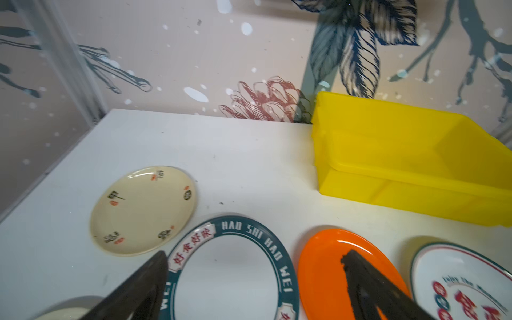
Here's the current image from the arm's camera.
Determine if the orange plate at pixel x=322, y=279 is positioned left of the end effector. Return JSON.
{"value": false}

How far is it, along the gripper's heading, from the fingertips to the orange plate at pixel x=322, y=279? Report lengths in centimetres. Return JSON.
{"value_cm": 9.2}

